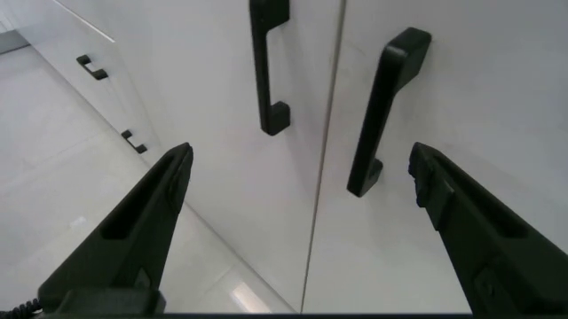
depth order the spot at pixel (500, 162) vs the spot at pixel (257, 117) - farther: spot at pixel (257, 117)
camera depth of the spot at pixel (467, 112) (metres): 0.131
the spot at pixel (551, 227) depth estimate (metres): 0.132
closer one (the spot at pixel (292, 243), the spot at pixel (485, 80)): spot at pixel (485, 80)
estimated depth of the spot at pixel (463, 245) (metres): 0.086
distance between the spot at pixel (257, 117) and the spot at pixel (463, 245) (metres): 0.201
